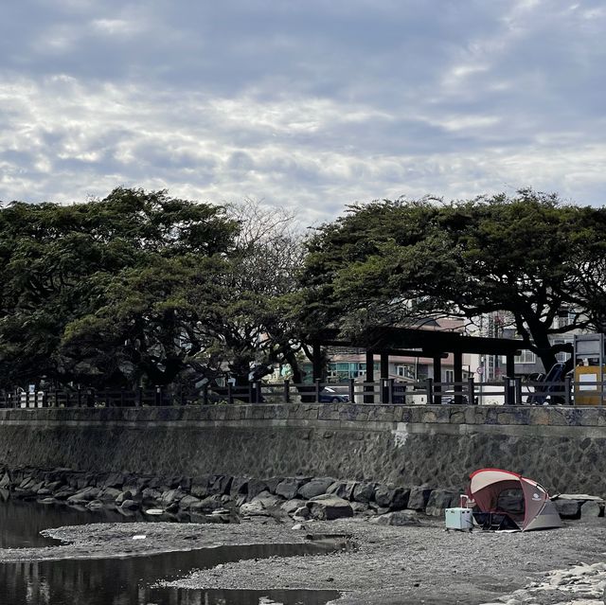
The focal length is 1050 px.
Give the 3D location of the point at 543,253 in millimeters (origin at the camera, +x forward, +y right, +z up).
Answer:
(31734, 7243, 1486)

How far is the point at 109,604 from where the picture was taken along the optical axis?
18.8 meters

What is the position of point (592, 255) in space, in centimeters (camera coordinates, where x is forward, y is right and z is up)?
(3164, 870, 142)

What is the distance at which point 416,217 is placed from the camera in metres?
34.8

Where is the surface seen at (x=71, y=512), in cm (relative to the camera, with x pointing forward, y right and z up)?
(3459, -762, -691)

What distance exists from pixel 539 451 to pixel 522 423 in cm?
90

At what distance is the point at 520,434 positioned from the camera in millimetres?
26984

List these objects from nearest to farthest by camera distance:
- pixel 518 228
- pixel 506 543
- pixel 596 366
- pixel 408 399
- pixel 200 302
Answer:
pixel 506 543
pixel 596 366
pixel 518 228
pixel 200 302
pixel 408 399

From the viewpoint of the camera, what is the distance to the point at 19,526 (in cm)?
3091

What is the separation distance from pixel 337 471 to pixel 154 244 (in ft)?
51.4

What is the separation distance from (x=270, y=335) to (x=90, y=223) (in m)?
9.43

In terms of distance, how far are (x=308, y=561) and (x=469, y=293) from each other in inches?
548

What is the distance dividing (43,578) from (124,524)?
27.6 ft

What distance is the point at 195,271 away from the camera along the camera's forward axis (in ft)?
128

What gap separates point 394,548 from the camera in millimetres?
22906

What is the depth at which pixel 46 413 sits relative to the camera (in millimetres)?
48469

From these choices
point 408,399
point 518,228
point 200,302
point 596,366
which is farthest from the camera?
point 408,399

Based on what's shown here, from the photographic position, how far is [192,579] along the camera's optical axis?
20578 millimetres

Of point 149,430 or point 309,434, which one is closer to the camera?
point 309,434

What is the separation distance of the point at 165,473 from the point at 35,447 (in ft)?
39.8

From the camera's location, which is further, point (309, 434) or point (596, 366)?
point (309, 434)

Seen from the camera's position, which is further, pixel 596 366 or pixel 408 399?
pixel 408 399

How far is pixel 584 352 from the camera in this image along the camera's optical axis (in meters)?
26.9
